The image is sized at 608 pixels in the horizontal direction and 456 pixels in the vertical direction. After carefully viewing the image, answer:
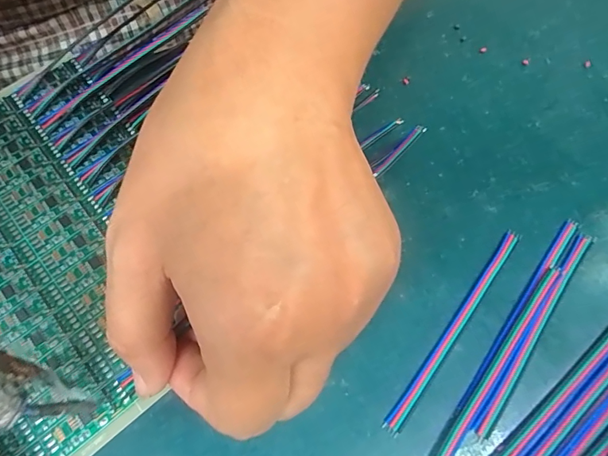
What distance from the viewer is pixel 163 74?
0.683 ft

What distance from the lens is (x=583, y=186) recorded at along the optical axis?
20.3 cm

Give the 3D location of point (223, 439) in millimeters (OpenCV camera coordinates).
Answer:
(-30, 77, 162)

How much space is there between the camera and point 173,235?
0.113 m

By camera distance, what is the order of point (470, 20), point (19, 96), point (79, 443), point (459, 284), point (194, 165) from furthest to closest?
point (470, 20) > point (19, 96) > point (459, 284) > point (79, 443) > point (194, 165)

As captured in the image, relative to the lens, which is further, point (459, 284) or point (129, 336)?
point (459, 284)

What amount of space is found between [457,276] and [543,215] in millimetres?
51

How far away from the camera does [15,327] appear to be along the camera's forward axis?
0.557 feet

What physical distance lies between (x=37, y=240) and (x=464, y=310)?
0.180 m

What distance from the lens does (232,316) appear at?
0.103 metres

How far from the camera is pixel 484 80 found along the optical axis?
0.729 ft

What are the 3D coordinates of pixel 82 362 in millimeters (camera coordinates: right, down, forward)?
(-85, 51, 167)

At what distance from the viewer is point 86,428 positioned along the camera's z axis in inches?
6.26

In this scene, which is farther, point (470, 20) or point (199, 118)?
point (470, 20)

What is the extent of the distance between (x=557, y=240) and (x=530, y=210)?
0.66 inches

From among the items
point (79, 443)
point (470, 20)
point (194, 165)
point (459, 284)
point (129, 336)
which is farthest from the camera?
point (470, 20)

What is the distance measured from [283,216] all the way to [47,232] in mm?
126

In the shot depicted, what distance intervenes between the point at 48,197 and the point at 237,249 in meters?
0.129

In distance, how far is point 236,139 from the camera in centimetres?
11.2

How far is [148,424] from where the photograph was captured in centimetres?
16.2

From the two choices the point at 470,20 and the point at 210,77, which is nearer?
the point at 210,77

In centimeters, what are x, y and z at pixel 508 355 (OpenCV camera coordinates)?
(8.0, 4.9, 17.4)
